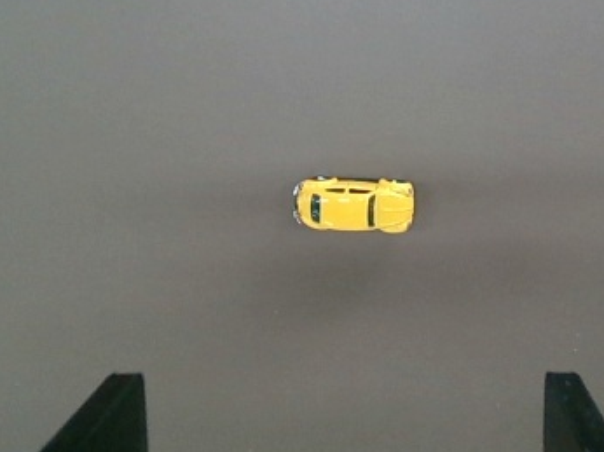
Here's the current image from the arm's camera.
1. Planning a pinch grasp: is the yellow beetle car narrower than the 1 inch finger gap?
No.
2. length the yellow beetle car please
Give it in inches. Number only.
4.2
3. Give me the depth of the yellow beetle car. Give it in inches. Number only.
23.5
